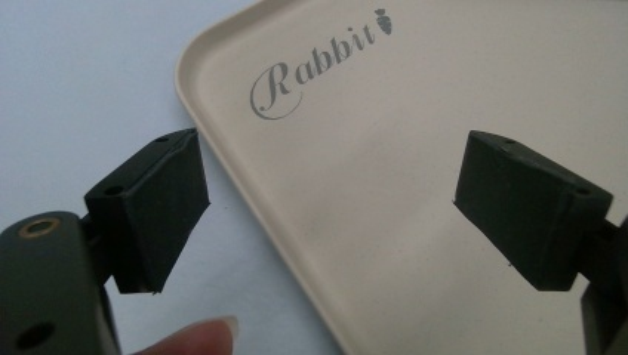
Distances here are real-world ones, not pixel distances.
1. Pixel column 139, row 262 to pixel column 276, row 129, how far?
about 10.6cm
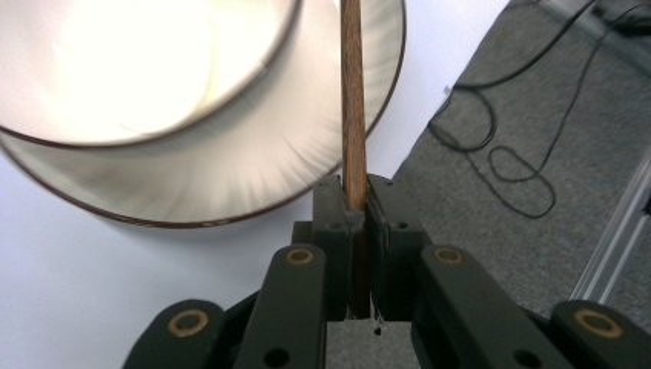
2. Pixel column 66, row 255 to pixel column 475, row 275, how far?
about 17.2cm
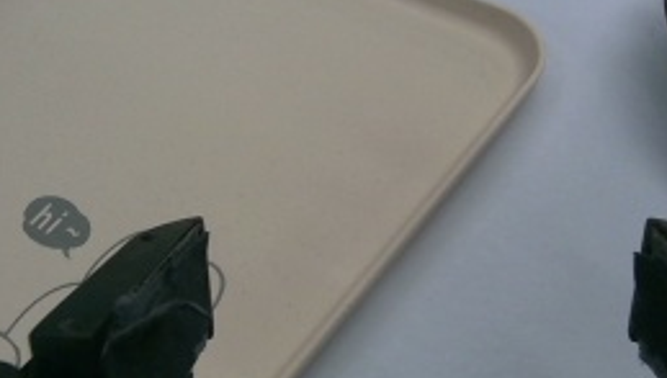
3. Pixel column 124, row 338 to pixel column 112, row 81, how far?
about 21.3cm
